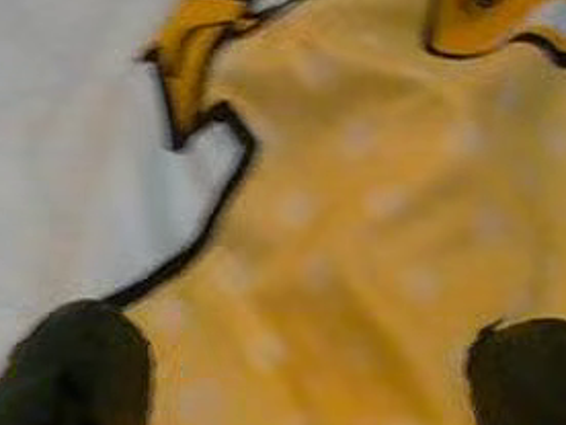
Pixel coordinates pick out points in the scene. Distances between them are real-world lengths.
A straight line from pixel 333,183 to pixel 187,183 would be 4.5 centimeters long.
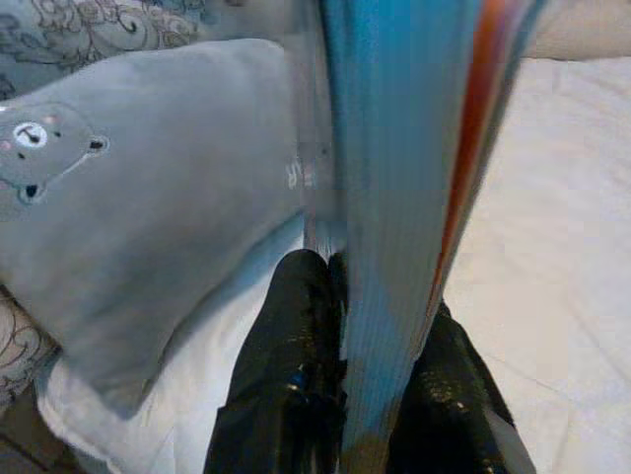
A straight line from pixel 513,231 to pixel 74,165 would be 41.0 centimeters long.
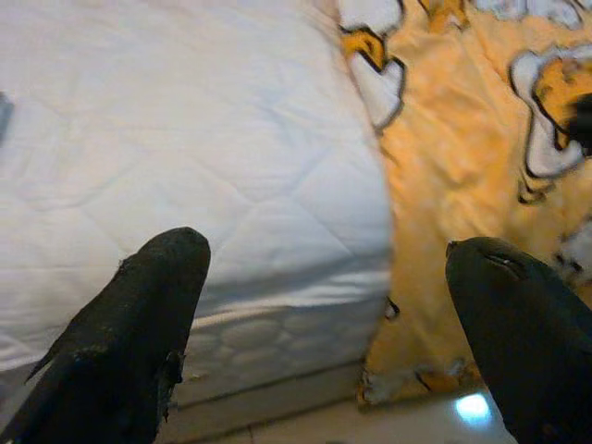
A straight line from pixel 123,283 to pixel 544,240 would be 43.6 centimeters long.
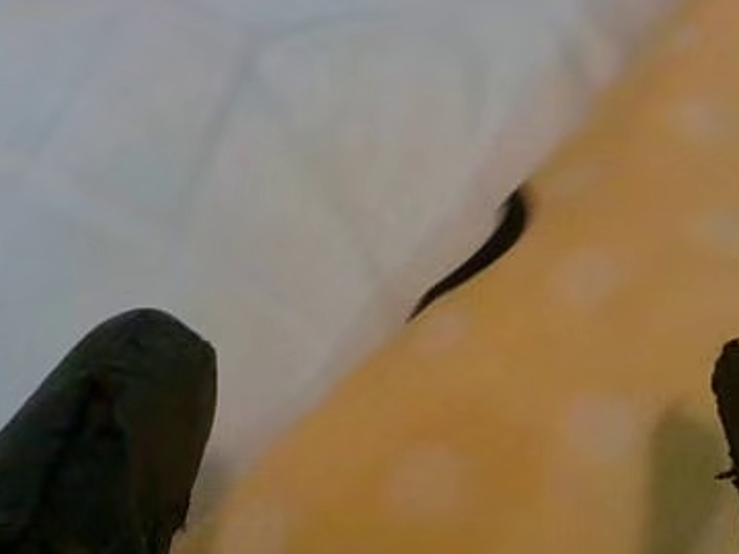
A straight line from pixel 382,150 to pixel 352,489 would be 7.3 centimeters long.
